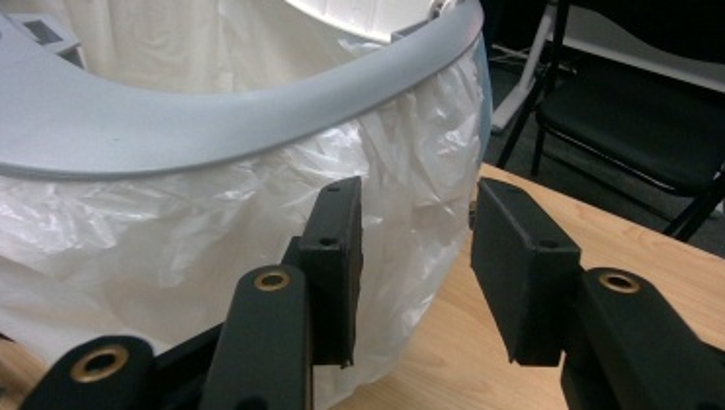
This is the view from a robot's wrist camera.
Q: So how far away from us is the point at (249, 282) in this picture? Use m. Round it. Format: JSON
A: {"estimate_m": 0.07}
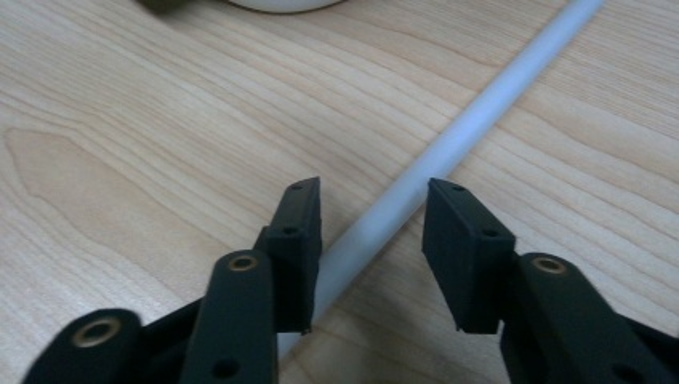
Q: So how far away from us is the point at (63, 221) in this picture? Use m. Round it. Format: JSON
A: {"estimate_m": 0.12}
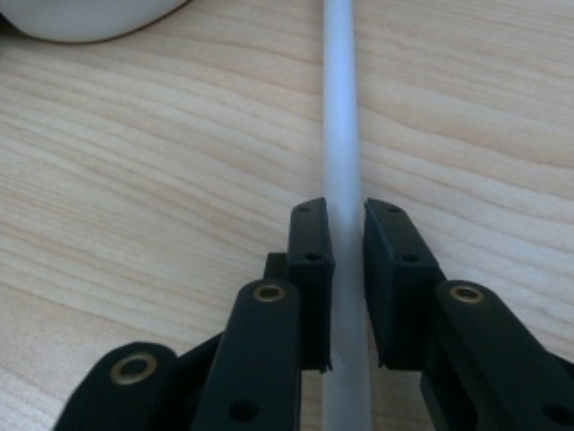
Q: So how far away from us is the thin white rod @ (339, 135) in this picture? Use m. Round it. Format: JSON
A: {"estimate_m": 0.12}
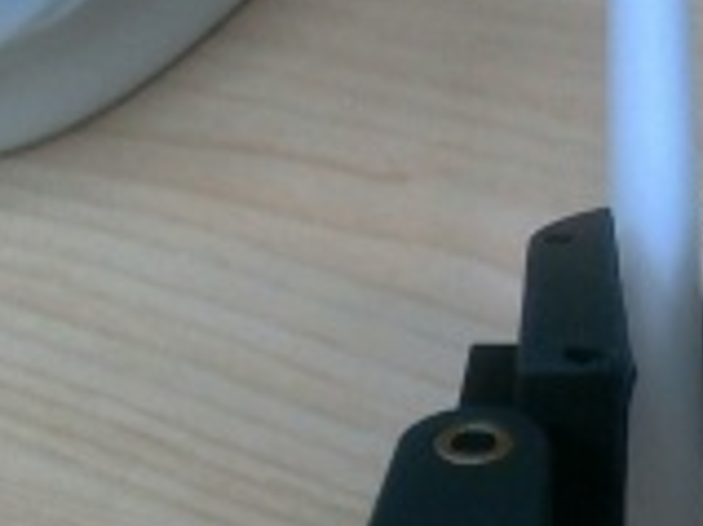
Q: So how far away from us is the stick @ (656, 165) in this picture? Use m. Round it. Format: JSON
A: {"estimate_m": 0.11}
